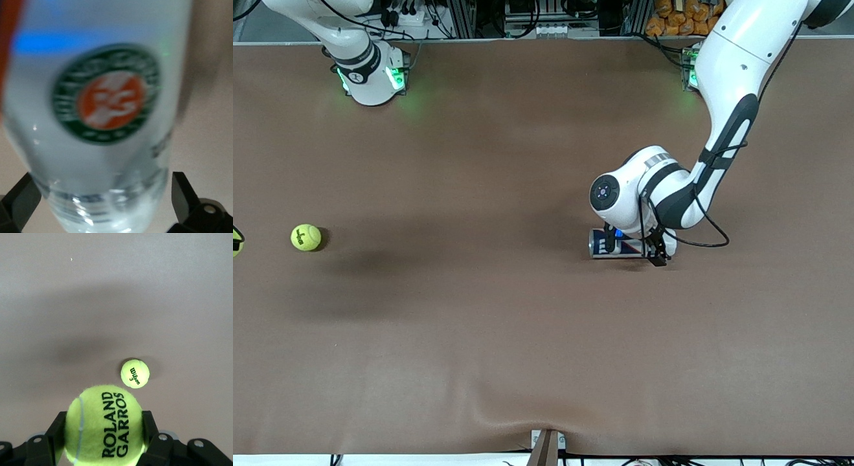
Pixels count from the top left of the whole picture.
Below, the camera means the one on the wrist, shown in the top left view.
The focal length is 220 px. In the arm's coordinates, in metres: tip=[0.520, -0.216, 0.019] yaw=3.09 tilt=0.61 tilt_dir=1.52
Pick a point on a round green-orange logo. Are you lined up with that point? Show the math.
Round green-orange logo: at (102, 103)
Going straight down, the gripper lands at: (106, 184)
Gap right in the image ≈ 0.003 m
Gap up in the image ≈ 0.080 m
Image right, in the arm's axes = (cos(yaw), sin(yaw)) = (cos(3.09), sin(3.09)) = (-0.999, 0.052)
Image up, in the arm's axes = (-sin(yaw), cos(yaw)) = (-0.052, -0.999)
Move = gap right × image right + gap up × image up = 0.003 × (-0.999, 0.052) + 0.080 × (-0.052, -0.999) = (-0.007, -0.080) m
New position = tip + move = (0.520, -0.216) + (-0.007, -0.080) = (0.513, -0.296) m
Length of the move = √((-0.007)² + (-0.080)²) = 0.080 m
Lined up (within 0.02 m)? 0.080 ≥ 0.02, so no
